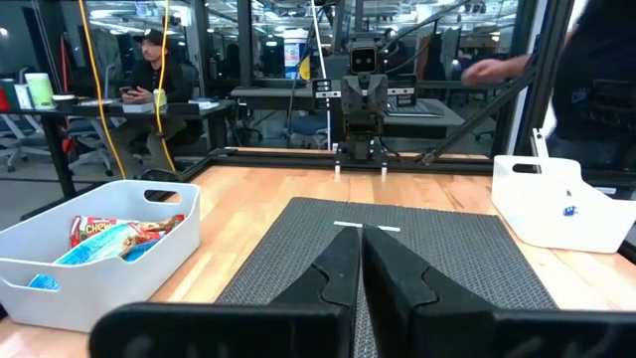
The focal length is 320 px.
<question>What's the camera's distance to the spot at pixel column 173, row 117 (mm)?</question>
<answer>2011 mm or so.</answer>
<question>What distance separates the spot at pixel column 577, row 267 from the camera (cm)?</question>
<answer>Looks like 41.1 cm.</answer>
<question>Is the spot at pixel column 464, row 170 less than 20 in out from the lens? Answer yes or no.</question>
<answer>No.</answer>
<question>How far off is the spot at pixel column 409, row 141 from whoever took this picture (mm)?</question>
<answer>Looks like 1056 mm.</answer>
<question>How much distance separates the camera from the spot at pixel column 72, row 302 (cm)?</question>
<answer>It's about 28.5 cm away.</answer>
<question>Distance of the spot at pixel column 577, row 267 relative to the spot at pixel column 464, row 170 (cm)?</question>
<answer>Approximately 37.1 cm.</answer>
